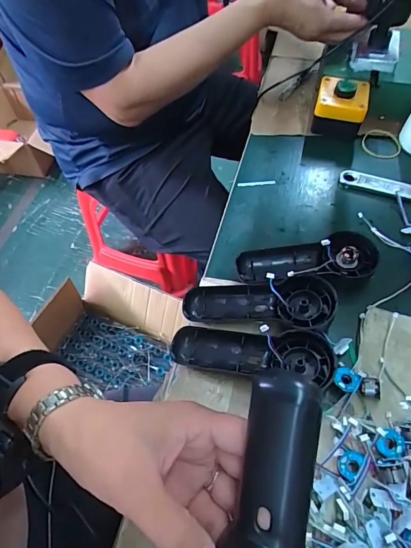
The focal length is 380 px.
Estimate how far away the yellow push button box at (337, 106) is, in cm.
55.5
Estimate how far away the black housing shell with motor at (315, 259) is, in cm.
41.9
